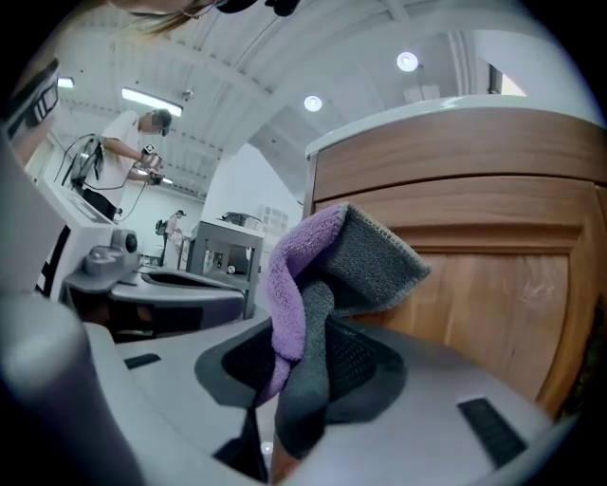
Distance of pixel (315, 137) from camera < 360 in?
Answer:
Yes
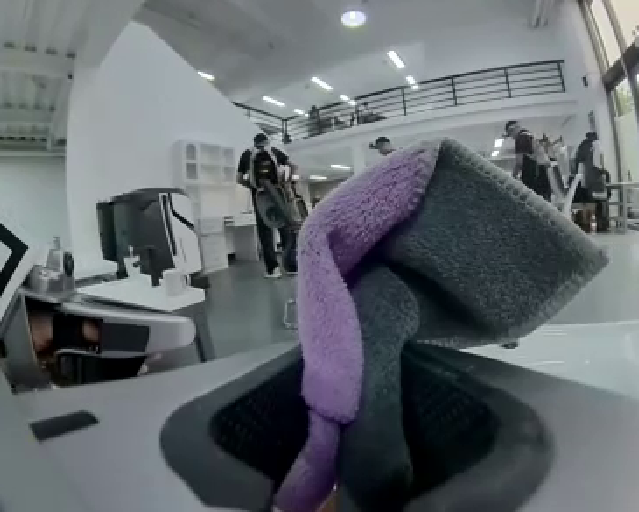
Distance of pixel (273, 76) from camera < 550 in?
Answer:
Yes
